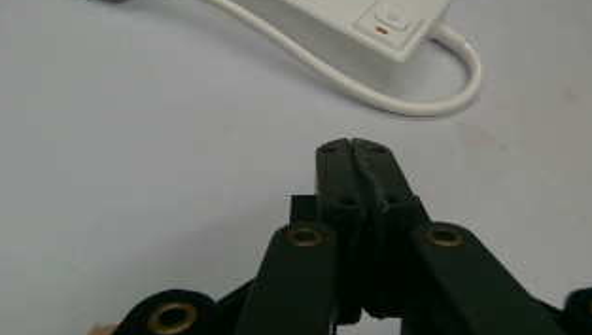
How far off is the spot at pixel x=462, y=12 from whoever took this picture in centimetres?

27.9 cm

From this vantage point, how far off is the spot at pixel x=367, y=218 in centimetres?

8.7 cm

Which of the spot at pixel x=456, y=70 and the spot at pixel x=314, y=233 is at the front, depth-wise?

the spot at pixel x=314, y=233

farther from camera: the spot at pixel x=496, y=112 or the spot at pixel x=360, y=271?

the spot at pixel x=496, y=112

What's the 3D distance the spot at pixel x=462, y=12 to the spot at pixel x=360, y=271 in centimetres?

25.4 cm

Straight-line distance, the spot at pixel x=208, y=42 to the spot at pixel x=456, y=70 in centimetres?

14.6 cm

